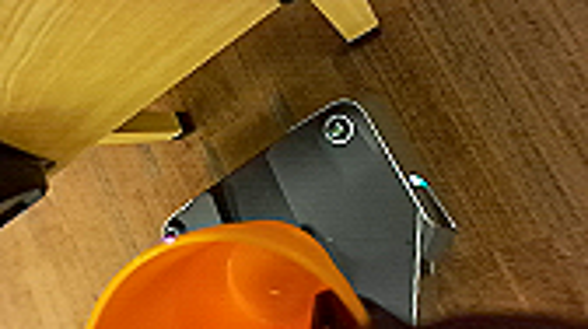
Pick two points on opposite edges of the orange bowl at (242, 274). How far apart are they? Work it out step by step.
Real size ≈ 9.0 cm
Edges: (117, 274), (341, 274)
Size in the image = 341 - 117 = 224 px
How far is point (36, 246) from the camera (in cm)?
177.4
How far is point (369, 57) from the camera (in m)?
0.808
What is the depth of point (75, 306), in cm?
165.5
